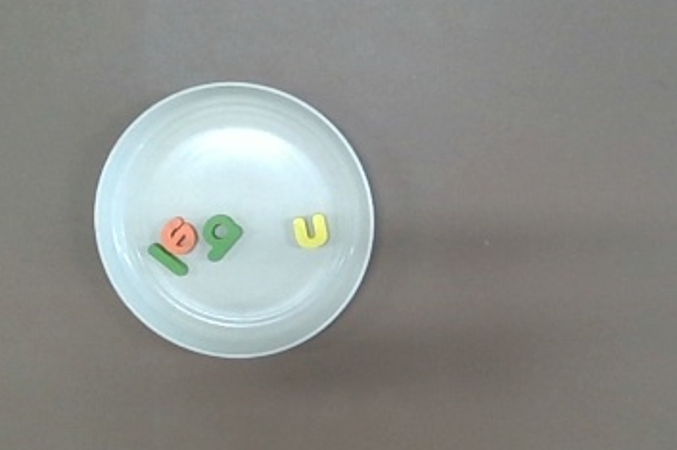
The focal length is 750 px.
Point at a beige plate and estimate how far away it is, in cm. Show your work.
Pixel: (234, 324)
Edges: (94, 220), (374, 220)
Apparent span = 374 - 94 = 280 px
Actual span ≈ 19.9 cm
Distance from the camera = focal length · actual span / apparent span = 750 · 19.9 / 280 = 53.3 cm
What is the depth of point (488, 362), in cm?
56.5
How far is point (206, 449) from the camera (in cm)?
58.2
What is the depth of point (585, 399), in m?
0.57
